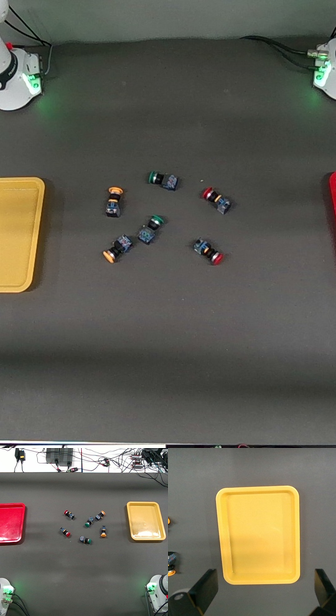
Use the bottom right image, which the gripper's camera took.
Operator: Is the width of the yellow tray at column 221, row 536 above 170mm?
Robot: Yes
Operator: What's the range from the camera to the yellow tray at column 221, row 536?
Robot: Depth: 548mm.
